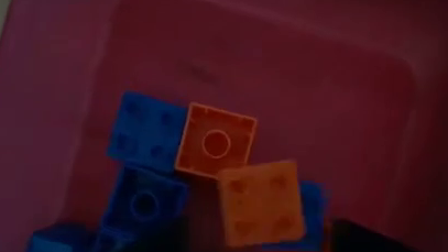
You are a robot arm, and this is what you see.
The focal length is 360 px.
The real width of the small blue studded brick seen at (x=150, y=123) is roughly 3.2 centimetres.
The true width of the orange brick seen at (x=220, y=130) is 3.2 centimetres.
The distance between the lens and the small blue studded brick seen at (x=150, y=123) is 16.8 centimetres.
